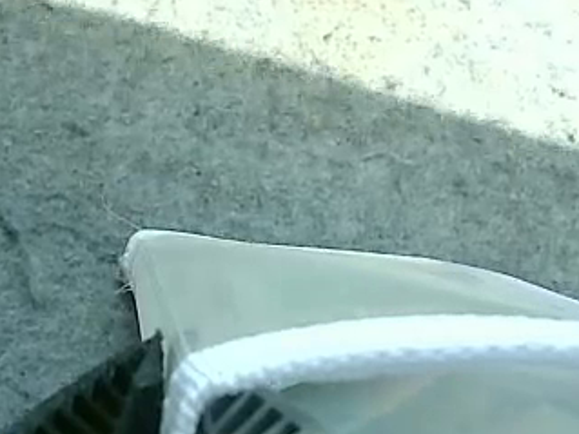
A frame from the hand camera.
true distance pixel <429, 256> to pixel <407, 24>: 99 millimeters
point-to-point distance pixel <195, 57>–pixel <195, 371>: 236 millimeters
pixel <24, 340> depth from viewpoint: 287 millimeters
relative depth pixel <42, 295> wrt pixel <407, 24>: -59 millimeters
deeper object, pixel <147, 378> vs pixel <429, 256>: Pixel <429, 256>
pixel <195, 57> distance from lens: 330 millimeters
